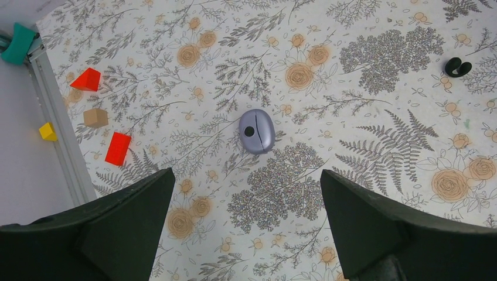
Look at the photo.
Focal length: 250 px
Give the vector from the gripper fingertips to the black earbud in centimeters, in the camera frame with x right, y down, z forward.
=> (25.9, -11.7, 16.6)
